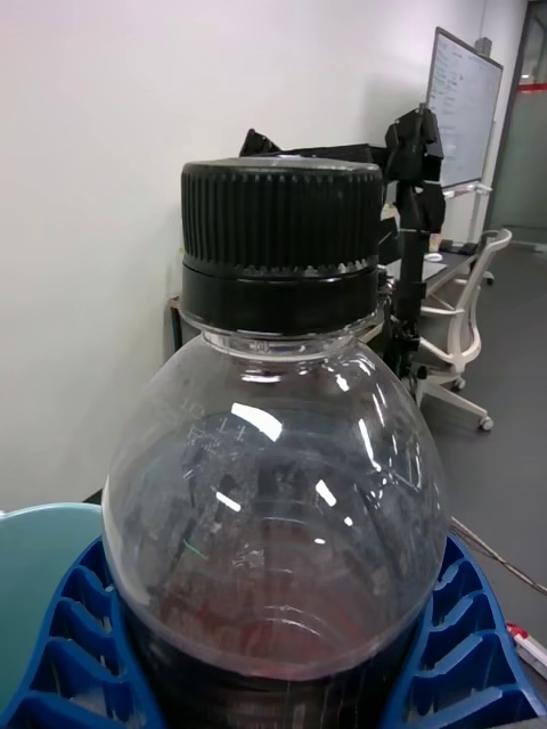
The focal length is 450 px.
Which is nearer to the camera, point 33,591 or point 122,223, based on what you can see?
point 33,591

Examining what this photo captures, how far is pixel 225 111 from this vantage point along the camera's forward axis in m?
1.734

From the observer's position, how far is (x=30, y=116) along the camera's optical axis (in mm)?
1201

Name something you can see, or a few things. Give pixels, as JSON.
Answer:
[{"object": "bottle", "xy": [280, 457]}]

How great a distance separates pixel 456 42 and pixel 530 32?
11.587 ft

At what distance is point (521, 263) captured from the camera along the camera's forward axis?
16.817ft

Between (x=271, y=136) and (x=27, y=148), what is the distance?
1118 mm

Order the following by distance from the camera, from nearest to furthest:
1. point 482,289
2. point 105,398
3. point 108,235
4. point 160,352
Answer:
point 108,235, point 105,398, point 160,352, point 482,289

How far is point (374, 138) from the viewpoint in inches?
108.39

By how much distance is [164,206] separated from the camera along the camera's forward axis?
1637mm

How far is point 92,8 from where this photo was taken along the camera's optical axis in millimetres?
1250

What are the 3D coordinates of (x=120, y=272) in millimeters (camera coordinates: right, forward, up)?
(-521, 1564, 334)

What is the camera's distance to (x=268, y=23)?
1.789 m

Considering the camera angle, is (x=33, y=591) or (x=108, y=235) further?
(x=108, y=235)

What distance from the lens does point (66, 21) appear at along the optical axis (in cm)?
120.7

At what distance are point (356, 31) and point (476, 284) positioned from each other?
5.041 feet

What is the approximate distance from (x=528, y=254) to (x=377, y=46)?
403.5 cm

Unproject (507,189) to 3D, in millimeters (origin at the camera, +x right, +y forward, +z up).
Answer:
(3156, 5850, 2361)
